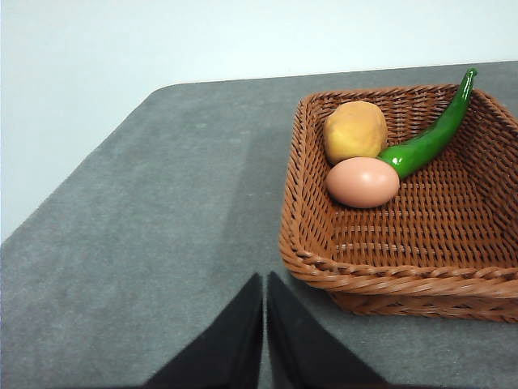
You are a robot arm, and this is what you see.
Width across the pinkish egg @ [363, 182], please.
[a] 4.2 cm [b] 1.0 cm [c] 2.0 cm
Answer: a
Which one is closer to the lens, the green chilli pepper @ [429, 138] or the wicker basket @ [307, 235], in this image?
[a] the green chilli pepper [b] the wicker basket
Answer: b
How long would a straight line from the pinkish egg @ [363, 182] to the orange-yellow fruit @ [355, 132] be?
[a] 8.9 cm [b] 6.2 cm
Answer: b
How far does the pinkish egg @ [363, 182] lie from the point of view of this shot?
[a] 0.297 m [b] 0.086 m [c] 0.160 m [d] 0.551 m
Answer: a
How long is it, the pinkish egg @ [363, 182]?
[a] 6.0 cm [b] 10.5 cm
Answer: a
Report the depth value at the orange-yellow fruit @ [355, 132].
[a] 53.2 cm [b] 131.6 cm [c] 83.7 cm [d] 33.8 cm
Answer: d
